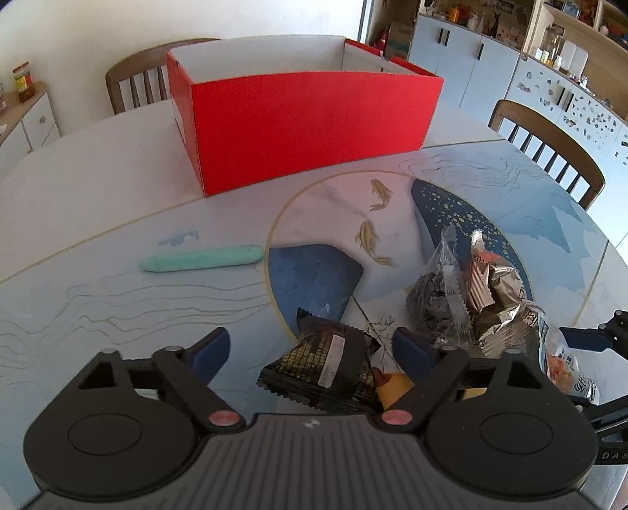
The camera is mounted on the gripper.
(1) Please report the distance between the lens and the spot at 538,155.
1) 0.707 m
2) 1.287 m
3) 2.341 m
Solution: 1)
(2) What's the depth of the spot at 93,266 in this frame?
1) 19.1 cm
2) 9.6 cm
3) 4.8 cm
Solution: 1)
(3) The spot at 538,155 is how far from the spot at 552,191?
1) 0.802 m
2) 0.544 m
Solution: 2)
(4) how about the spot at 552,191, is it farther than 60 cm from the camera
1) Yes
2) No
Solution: 2)
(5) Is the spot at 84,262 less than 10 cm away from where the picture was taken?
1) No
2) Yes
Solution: 1)
